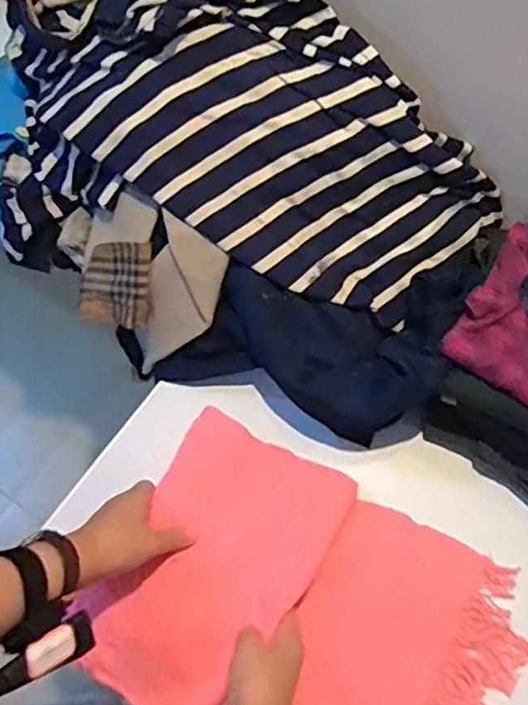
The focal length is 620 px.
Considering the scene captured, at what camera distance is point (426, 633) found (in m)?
0.639

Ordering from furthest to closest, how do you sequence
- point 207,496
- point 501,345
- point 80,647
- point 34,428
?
point 34,428
point 207,496
point 501,345
point 80,647

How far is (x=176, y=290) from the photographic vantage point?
28.42 inches

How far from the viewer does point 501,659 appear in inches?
25.15

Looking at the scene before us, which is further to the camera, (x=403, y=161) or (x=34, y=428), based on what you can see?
(x=34, y=428)

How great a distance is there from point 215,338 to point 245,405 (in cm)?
8.7

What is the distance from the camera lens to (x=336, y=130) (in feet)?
2.209

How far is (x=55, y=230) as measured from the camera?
0.787 metres

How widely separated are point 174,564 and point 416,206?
47.0 centimetres

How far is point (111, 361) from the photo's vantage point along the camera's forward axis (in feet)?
4.717

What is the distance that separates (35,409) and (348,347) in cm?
98.0

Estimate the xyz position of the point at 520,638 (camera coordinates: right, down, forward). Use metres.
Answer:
(0.253, 0.277, 0.646)

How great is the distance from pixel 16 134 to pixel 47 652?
0.579 metres

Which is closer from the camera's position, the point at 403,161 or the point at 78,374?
the point at 403,161

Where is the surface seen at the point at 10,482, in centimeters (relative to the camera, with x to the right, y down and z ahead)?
(-54.8, 27.3, 146.3)

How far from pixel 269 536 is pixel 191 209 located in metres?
0.354

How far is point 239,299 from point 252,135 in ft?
0.606

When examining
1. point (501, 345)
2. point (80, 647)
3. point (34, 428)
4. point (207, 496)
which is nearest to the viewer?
point (80, 647)

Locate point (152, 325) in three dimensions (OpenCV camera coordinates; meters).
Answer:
(-0.129, -0.035, 0.751)

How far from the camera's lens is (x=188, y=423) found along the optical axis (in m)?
0.731

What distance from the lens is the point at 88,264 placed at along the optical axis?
0.771 meters

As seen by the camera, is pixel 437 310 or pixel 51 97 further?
pixel 51 97

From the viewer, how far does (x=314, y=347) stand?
2.269 feet
